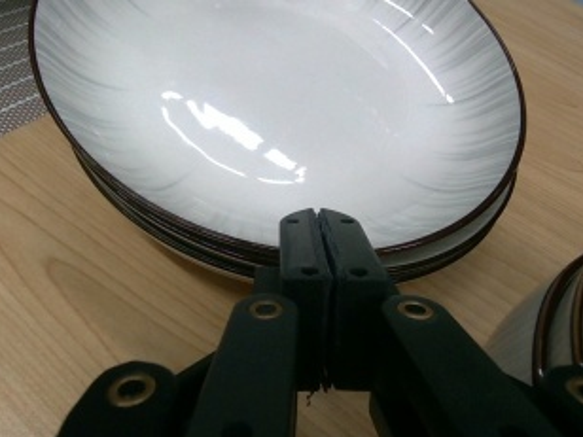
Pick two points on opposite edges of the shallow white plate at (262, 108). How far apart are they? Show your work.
Actual span ≈ 16.7 cm
Opposite edges: (59, 123), (523, 123)
Span in the image = 523 - 59 = 464 px
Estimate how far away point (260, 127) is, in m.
0.185
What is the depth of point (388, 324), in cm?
6.9
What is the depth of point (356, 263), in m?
0.084
